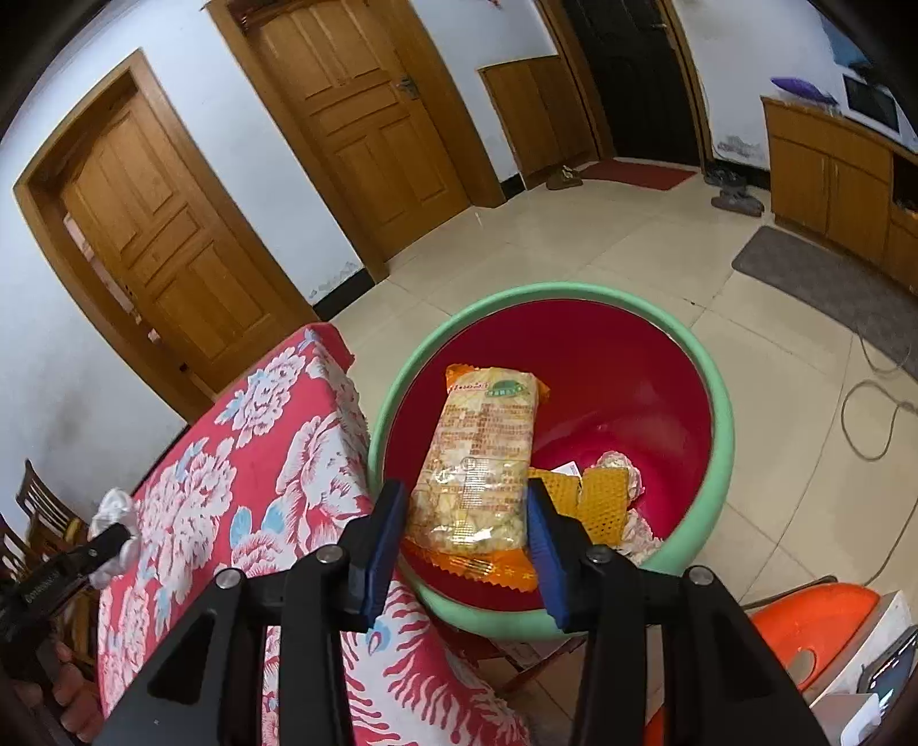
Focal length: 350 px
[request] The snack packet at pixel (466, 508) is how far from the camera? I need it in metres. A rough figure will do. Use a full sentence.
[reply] From the lens, the snack packet at pixel (466, 508) is about 0.11 metres away.
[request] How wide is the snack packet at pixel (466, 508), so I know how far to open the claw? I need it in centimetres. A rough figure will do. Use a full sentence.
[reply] The breadth of the snack packet at pixel (466, 508) is about 4 centimetres.
